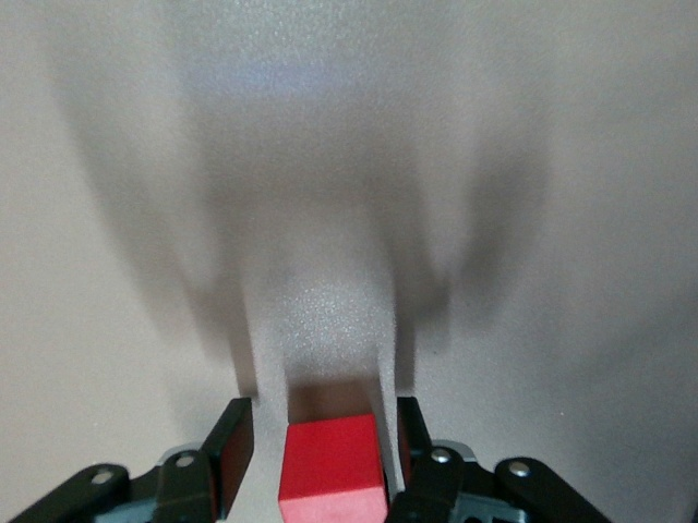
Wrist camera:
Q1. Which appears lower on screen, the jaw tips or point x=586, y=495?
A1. point x=586, y=495

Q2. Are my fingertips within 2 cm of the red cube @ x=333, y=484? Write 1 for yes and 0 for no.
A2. 0

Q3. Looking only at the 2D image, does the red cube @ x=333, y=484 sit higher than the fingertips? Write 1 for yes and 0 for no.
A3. 0

